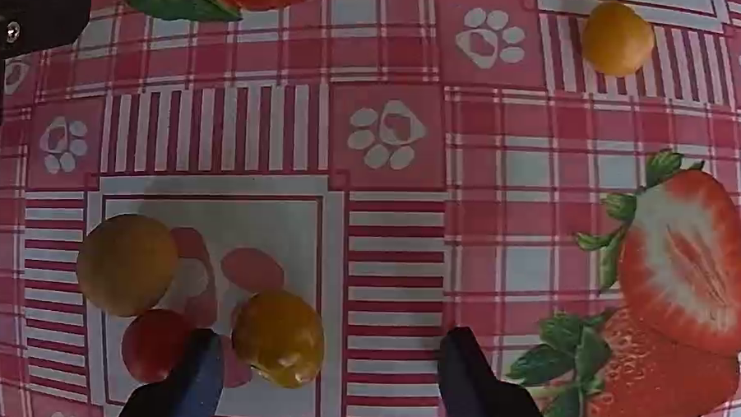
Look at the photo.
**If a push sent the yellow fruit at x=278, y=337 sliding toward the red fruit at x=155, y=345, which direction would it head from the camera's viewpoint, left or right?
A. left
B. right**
A. left

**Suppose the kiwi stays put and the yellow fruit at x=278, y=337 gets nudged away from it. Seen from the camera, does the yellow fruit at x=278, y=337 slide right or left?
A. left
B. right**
B. right

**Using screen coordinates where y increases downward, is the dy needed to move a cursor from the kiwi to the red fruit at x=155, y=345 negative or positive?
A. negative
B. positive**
B. positive

